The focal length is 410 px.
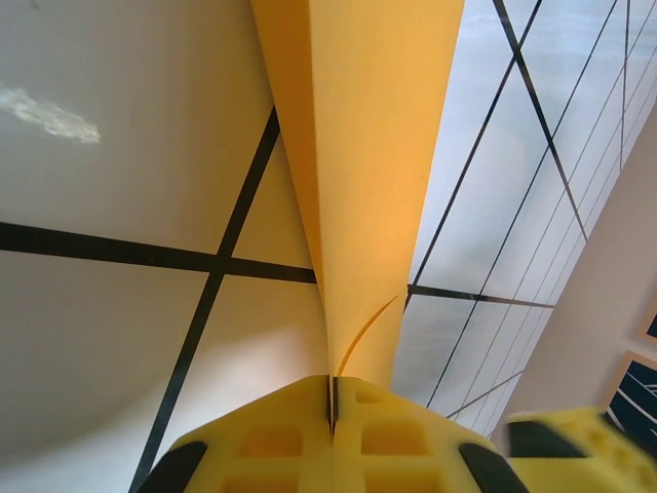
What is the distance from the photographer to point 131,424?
0.08 metres

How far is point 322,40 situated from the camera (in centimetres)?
7.9

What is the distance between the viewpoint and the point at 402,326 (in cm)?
17.4

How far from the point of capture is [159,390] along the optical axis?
8.6 cm

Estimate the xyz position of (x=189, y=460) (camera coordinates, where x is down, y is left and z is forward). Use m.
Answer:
(0.031, 0.020, 0.059)

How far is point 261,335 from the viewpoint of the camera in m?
0.10

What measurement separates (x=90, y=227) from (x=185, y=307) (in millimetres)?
27

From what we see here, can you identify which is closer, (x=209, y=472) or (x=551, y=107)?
(x=209, y=472)

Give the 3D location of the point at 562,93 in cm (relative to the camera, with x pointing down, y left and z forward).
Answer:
(-8.3, -12.7, 21.7)

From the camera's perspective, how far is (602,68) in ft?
0.85

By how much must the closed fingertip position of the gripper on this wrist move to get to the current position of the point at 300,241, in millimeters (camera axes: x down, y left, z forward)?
(-36, 8, 9)

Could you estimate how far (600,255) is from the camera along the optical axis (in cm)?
59.1

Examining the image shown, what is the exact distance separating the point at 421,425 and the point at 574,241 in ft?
1.58

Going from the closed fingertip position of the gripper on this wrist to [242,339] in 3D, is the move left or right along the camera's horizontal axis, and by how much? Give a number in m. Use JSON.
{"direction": "left", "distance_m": 0.022}

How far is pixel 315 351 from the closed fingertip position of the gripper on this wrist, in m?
0.04

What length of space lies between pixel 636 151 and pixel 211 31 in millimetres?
699

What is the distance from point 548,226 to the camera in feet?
1.06

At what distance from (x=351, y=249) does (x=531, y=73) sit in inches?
4.98

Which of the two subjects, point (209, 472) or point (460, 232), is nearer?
point (209, 472)

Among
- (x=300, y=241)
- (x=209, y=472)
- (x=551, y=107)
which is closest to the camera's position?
(x=209, y=472)

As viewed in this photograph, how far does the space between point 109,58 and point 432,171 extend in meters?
0.11

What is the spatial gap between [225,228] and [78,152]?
31mm

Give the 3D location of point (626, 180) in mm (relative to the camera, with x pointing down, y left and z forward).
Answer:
(-99, -434, 581)

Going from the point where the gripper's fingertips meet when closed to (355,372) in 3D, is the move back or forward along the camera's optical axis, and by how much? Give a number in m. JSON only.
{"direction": "forward", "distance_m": 0.046}

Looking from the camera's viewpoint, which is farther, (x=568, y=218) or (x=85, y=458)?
(x=568, y=218)

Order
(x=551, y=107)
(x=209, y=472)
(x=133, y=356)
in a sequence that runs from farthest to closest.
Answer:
(x=551, y=107), (x=133, y=356), (x=209, y=472)

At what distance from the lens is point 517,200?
9.12 inches
